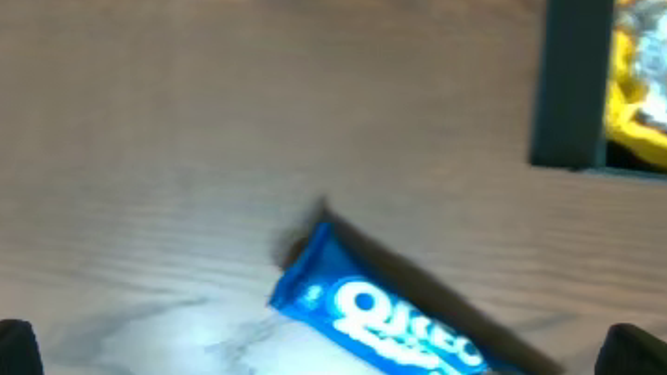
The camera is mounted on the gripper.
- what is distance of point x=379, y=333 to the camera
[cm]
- The camera is 33.2 cm from point x=379, y=333.
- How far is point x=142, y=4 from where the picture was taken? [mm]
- Roughly 351 mm from the viewpoint.
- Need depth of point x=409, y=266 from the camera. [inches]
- 14.6 in or so.
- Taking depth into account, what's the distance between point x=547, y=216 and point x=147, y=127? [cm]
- Roughly 24.7 cm.
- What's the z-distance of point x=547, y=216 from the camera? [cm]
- Looks like 37.4 cm.
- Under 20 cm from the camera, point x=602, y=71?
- No
